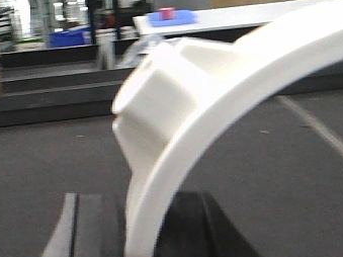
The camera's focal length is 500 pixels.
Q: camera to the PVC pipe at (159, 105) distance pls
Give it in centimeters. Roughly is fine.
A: 9 cm
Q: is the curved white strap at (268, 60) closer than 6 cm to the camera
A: No
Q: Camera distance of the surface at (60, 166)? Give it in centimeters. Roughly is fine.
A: 93 cm
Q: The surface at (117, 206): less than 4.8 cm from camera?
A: No
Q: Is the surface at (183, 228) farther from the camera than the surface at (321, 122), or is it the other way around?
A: The surface at (321, 122)
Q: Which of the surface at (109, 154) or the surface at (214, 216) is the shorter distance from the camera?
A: The surface at (214, 216)
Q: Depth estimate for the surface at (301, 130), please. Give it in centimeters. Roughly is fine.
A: 101 cm
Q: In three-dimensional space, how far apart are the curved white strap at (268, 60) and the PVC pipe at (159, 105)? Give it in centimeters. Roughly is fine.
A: 2 cm
